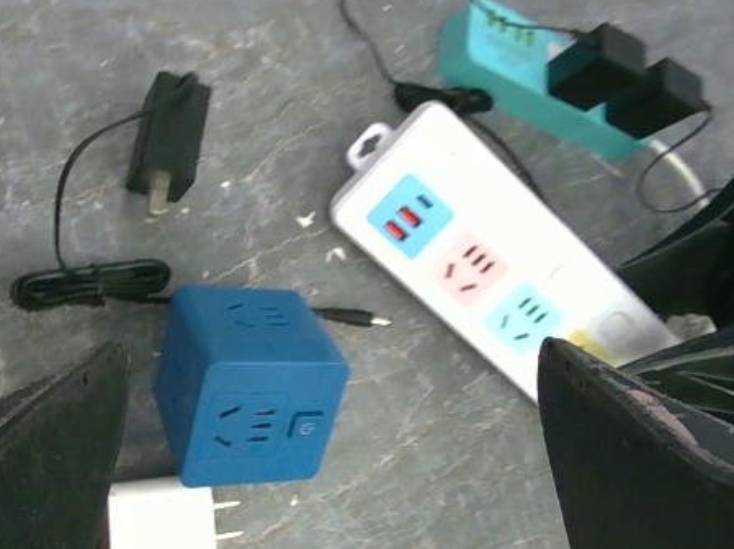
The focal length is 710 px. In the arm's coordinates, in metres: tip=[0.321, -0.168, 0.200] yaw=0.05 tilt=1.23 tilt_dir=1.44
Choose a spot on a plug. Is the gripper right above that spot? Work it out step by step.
Plug: at (162, 531)
Going straight down, the gripper lands at: (156, 421)
Error right in the picture ~ 0.007 m
Error up in the picture ~ -0.042 m
Picture right, in the arm's axes = (cos(yaw), sin(yaw)) = (cos(0.05), sin(0.05)) = (0.999, 0.050)
Picture up, in the arm's axes = (-sin(yaw), cos(yaw)) = (-0.050, 0.999)
Move = error right * picture right + error up * picture up = 0.007 * (0.999, 0.050) + (-0.042) * (-0.050, 0.999) = (0.009, -0.042) m
New position = tip + move = (0.321, -0.168) + (0.009, -0.042) = (0.330, -0.210) m
Distance to move = sqrt(0.009**2 + (-0.042)**2) = 0.043 m
Lined up (within 0.02 m)? 0.043 >= 0.02, so no
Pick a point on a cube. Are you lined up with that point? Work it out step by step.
Cube: at (249, 383)
Going straight down, the gripper lands at: (156, 421)
Error right in the picture ~ 0.023 m
Error up in the picture ~ 0.011 m
Picture right, in the arm's axes = (cos(yaw), sin(yaw)) = (cos(0.05), sin(0.05)) = (0.999, 0.050)
Picture up, in the arm's axes = (-sin(yaw), cos(yaw)) = (-0.050, 0.999)
Move = error right * picture right + error up * picture up = 0.023 * (0.999, 0.050) + 0.011 * (-0.050, 0.999) = (0.022, 0.012) m
New position = tip + move = (0.321, -0.168) + (0.022, 0.012) = (0.343, -0.156) m
Distance to move = sqrt(0.022**2 + 0.012**2) = 0.025 m
Lined up (within 0.02 m)? 0.025 >= 0.02, so no
